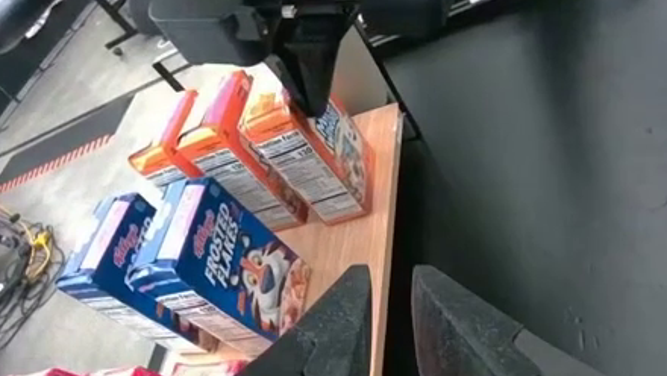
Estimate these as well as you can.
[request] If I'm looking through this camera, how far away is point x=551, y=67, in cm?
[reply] 45.4 centimetres
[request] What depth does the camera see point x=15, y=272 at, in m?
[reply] 2.716 metres
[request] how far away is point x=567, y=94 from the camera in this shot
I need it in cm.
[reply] 42.5 centimetres
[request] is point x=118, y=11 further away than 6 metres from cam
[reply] no
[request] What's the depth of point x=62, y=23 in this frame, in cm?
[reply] 550.1 centimetres
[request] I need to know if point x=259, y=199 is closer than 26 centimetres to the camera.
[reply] no
